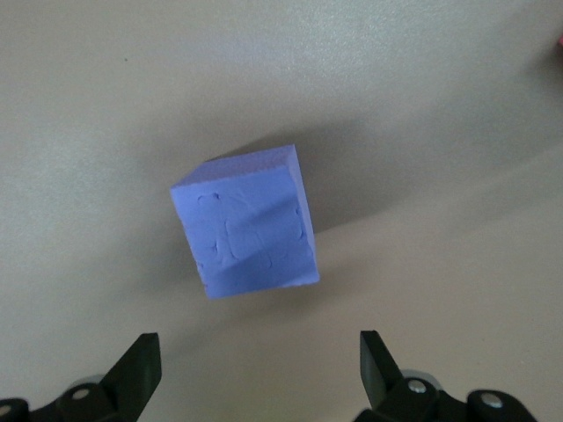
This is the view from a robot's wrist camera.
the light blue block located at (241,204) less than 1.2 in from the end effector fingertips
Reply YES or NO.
NO
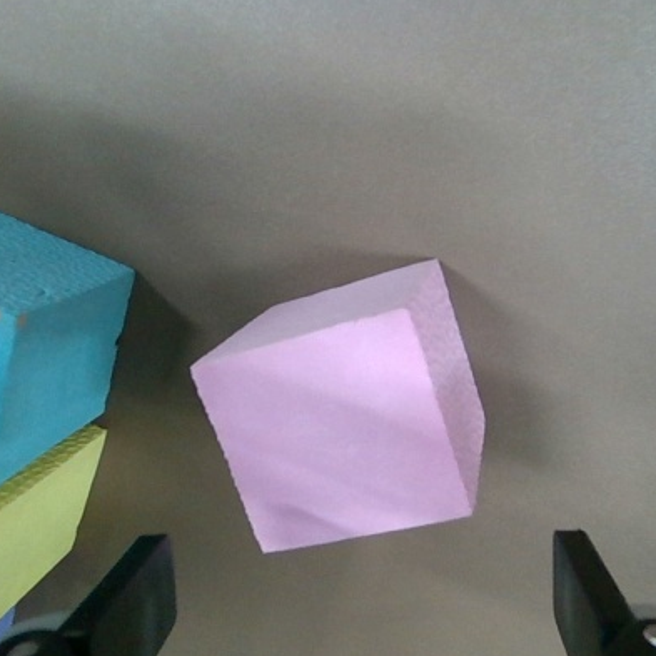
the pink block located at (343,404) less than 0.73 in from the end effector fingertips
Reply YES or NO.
NO
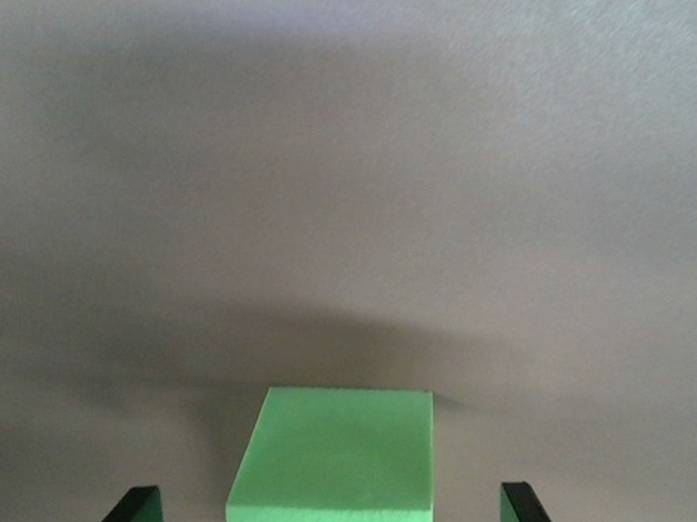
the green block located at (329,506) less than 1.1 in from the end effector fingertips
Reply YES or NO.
YES
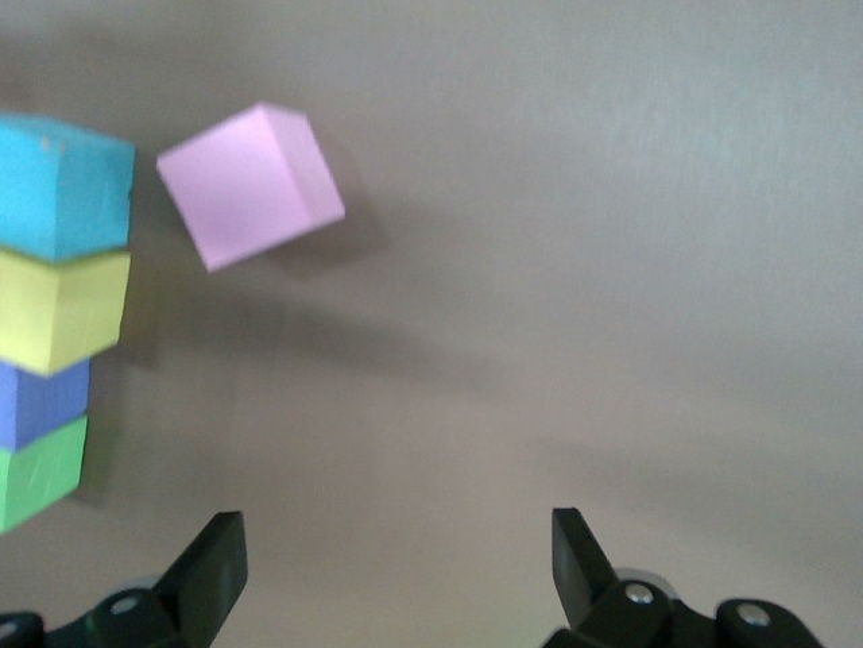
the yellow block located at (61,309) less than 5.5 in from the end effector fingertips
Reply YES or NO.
NO
